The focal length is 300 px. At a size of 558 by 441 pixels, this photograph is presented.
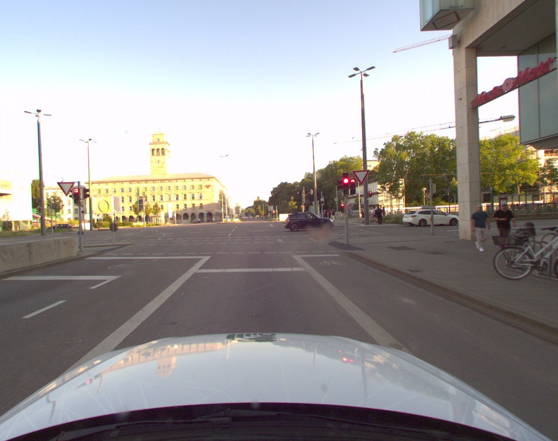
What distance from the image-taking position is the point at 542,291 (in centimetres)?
605

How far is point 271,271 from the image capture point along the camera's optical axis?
8.74 m

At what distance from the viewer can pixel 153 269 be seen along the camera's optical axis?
9.09 meters

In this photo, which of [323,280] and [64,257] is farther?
[64,257]

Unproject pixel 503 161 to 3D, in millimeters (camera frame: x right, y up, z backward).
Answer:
(49595, 13114, -73648)

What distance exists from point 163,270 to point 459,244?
1241 cm

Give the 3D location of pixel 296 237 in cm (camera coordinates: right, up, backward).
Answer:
(109, -113, -2090)

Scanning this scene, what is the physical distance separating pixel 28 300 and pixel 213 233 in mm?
20621

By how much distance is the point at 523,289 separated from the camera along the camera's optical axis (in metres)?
6.16

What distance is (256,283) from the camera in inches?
281

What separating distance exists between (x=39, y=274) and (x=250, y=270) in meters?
6.05

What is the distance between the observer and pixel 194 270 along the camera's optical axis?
8.76 meters

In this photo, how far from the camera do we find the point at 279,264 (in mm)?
9761

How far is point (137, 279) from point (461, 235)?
15557 mm

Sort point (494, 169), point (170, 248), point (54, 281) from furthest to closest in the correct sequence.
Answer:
point (494, 169) > point (170, 248) > point (54, 281)

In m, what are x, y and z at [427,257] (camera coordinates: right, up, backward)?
(4.86, -1.21, -10.78)

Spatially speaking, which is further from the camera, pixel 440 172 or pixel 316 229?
pixel 440 172

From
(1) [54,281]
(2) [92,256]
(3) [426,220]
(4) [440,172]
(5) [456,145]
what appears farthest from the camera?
(4) [440,172]

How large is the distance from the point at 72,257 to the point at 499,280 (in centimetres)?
1313

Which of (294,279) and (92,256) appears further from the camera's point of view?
(92,256)

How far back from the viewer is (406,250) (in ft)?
42.7

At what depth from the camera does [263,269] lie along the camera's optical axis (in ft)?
30.0

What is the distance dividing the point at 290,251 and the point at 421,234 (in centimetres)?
1066
